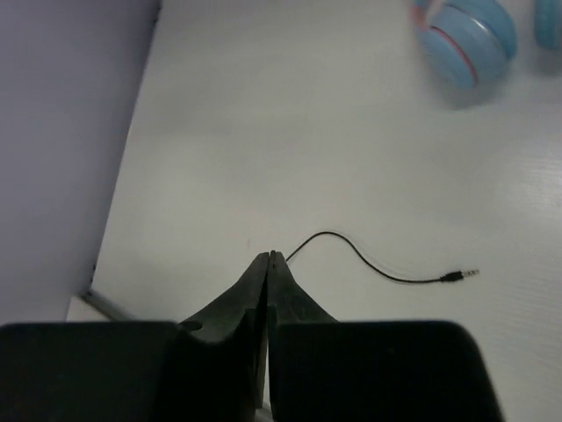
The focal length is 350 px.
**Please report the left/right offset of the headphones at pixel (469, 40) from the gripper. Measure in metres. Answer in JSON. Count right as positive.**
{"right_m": 0.161}

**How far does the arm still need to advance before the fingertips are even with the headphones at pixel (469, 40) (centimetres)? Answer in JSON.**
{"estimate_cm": 21.0}

